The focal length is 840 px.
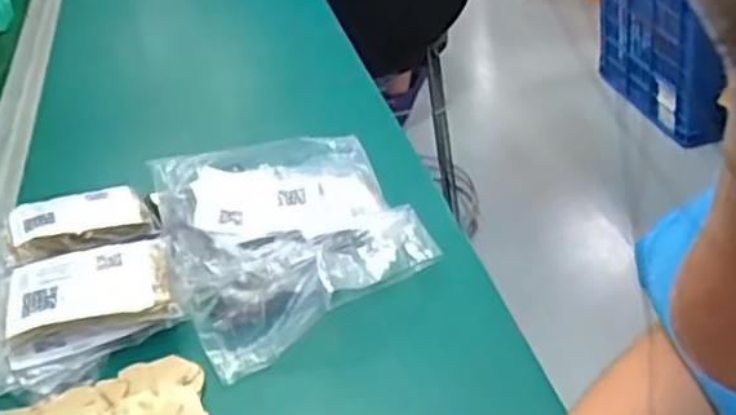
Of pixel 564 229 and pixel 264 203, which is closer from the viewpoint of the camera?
pixel 264 203

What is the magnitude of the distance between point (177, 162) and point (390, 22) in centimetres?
81.3

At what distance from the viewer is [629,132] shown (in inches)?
85.78

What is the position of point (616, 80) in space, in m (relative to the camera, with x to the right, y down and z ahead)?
(0.650, -0.331, 2.164)

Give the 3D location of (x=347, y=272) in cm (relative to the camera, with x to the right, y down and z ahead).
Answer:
(-1.1, 3.7, 48.0)

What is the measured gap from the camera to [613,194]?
6.801 feet

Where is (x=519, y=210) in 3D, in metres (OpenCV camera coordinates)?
(0.382, 0.007, 2.096)

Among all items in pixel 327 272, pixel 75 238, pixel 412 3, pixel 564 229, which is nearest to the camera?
pixel 327 272

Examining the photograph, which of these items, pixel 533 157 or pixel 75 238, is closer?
pixel 75 238

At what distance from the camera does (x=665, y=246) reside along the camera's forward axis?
1.273ft

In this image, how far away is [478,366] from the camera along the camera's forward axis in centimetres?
46.9

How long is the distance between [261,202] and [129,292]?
4.49 inches

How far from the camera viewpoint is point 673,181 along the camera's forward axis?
2062 millimetres

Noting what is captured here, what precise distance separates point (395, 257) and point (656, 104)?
1.659 meters

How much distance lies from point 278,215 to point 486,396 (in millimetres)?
192

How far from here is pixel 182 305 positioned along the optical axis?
493 mm

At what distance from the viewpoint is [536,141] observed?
2.246 m

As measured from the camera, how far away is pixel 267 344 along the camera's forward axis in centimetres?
47.4

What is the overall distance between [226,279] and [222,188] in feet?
0.311

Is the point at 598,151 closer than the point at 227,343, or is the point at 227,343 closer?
the point at 227,343

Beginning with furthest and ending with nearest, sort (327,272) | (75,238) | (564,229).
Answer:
(564,229)
(75,238)
(327,272)

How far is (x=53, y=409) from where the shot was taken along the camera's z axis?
1.488 feet

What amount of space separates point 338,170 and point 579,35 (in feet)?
6.286
